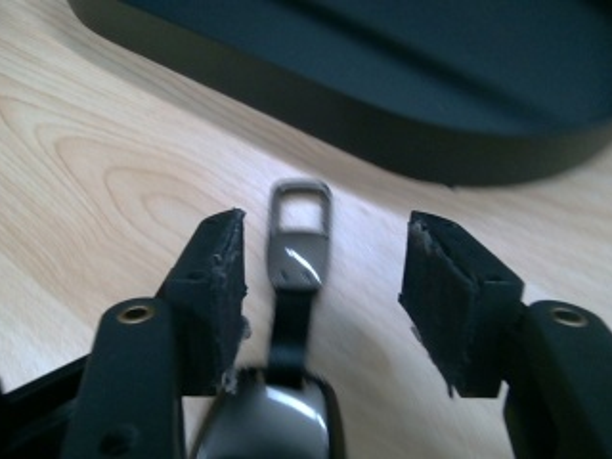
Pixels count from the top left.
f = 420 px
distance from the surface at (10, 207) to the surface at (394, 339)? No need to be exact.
Around 15 cm, point to point.
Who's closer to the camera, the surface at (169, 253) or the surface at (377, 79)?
The surface at (169, 253) is the nearer one.
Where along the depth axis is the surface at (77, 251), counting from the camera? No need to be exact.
That's 14 cm.
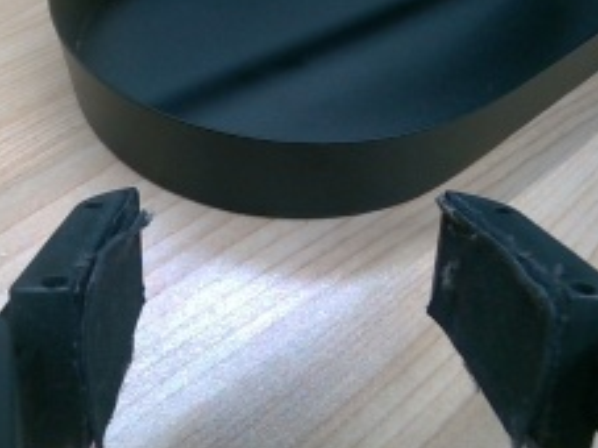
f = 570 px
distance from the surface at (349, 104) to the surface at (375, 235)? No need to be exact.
Around 5 cm, point to point.
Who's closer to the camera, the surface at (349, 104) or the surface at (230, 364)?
The surface at (230, 364) is the nearer one.
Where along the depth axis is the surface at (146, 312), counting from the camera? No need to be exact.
That's 14 cm.
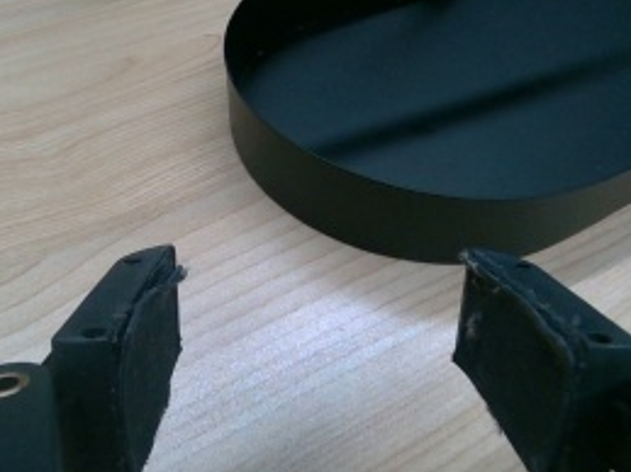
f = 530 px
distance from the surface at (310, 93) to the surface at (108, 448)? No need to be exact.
Around 17 cm, point to point.
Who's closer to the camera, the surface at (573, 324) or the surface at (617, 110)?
The surface at (573, 324) is the nearer one.
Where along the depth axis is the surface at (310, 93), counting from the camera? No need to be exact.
That's 21 cm.
